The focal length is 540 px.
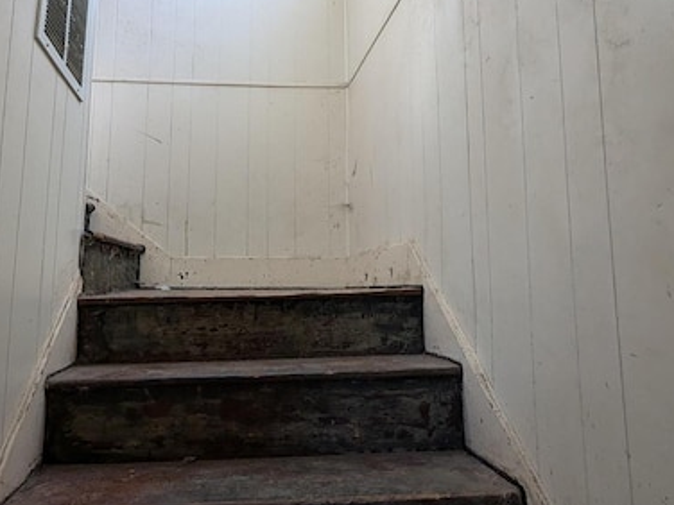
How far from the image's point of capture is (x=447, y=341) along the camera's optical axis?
1436 mm

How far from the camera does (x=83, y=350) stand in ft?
4.52

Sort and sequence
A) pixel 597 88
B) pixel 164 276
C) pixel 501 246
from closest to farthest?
pixel 597 88
pixel 501 246
pixel 164 276

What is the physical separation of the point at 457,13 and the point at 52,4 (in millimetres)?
993

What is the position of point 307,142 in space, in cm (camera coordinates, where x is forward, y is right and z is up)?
(259, -16, 54)

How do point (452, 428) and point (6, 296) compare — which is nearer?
point (6, 296)

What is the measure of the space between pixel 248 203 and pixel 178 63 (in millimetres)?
756

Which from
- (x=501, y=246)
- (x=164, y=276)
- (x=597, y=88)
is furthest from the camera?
(x=164, y=276)

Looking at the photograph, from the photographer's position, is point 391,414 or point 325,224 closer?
point 391,414

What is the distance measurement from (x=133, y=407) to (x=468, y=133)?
1000mm

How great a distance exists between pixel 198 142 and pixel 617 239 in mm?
1969

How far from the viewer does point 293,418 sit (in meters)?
1.22

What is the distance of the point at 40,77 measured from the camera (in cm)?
108

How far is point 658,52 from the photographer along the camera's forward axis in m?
0.79

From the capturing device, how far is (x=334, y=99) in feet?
8.62

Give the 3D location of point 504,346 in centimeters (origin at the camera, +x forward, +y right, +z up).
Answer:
(119, 33, -19)

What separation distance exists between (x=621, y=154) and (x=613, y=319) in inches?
9.5

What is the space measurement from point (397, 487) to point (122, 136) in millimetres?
1965

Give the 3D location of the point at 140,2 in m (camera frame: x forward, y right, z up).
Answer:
(2.42, -0.95, 1.21)

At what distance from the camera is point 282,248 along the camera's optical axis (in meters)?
2.52

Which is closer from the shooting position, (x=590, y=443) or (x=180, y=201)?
(x=590, y=443)

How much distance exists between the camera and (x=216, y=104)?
8.15ft

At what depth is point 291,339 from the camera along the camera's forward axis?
1.48m
